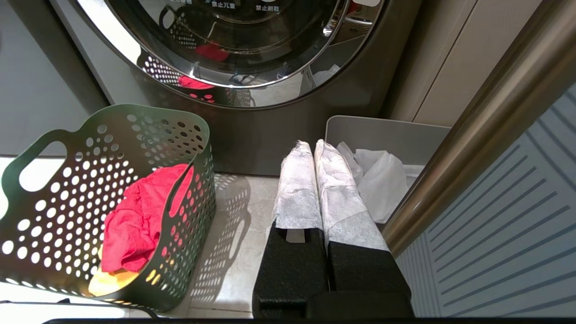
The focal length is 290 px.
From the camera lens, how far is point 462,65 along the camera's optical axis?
54.2 centimetres

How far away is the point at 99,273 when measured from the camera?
673 millimetres

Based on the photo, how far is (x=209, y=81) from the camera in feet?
2.023

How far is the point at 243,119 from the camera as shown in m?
0.713

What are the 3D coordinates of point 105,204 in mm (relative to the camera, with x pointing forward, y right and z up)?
(702, -441, -101)

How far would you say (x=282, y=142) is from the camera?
77.6 cm

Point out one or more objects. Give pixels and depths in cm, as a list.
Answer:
- metal rail (486, 112): 23.6 cm
- basket (135, 130): 70.3 cm

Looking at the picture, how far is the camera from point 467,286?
0.272m

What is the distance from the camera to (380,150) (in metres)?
0.721

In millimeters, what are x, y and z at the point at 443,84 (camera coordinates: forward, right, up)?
(580, 316, 158)

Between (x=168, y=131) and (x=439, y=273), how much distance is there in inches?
24.37

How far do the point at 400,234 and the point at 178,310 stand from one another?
22.10 inches

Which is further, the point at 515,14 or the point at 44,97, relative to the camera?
the point at 44,97

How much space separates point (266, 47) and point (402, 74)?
30.8 cm

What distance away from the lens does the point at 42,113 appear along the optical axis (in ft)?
2.506

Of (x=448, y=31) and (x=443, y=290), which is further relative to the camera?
(x=448, y=31)

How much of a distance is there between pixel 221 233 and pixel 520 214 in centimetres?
71.1

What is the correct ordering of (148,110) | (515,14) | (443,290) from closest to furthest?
(443,290)
(515,14)
(148,110)
